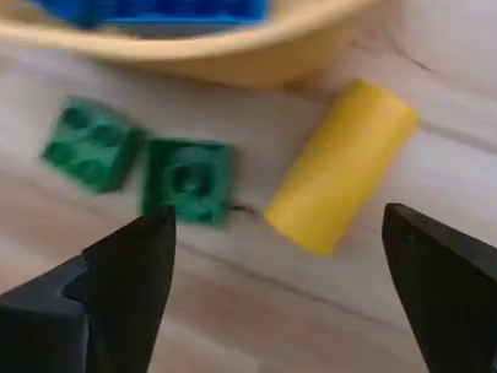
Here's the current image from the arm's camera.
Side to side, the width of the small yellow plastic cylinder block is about 3.0 cm.
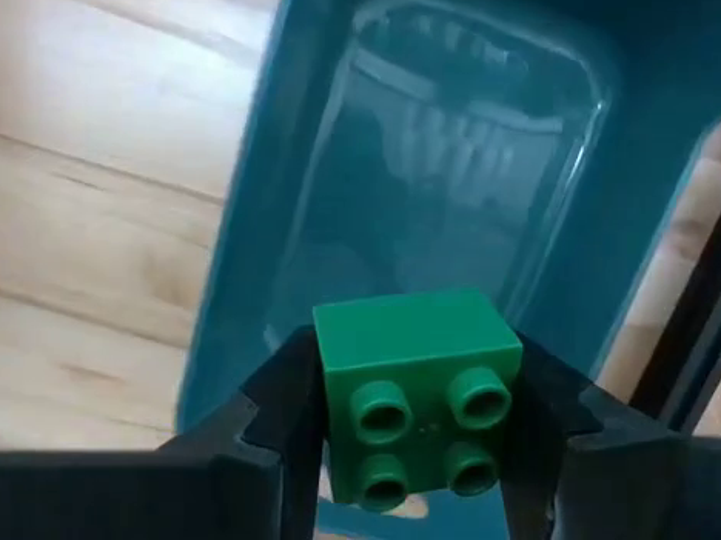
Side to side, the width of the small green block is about 2.9 cm.
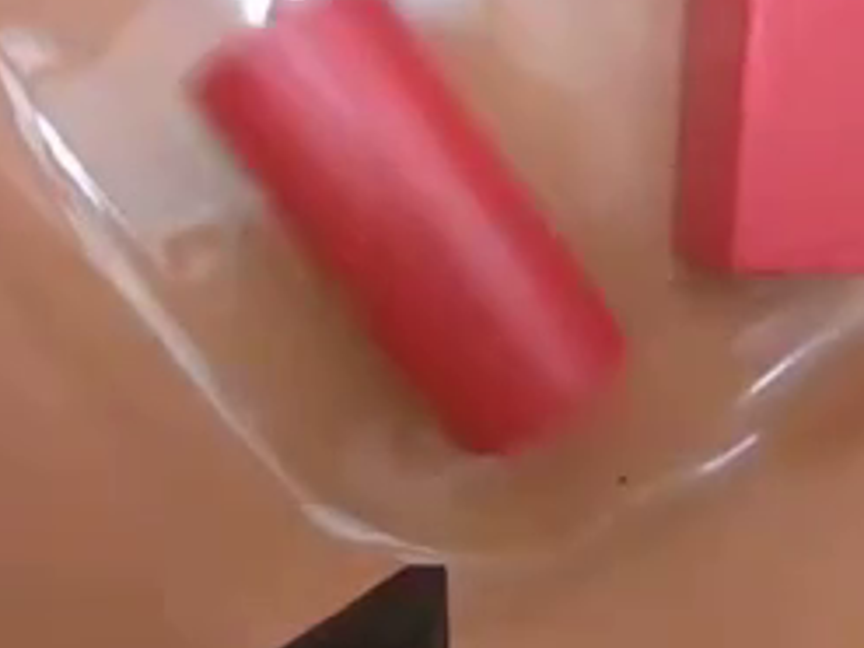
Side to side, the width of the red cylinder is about 2.7 cm.
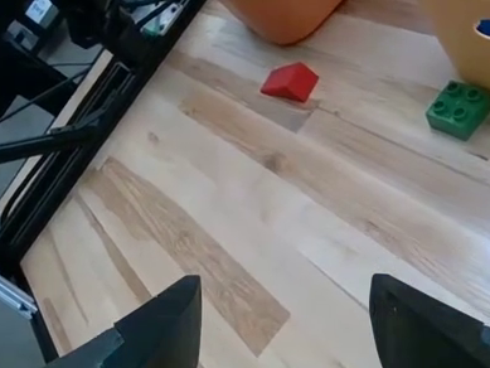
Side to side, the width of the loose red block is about 3.5 cm.
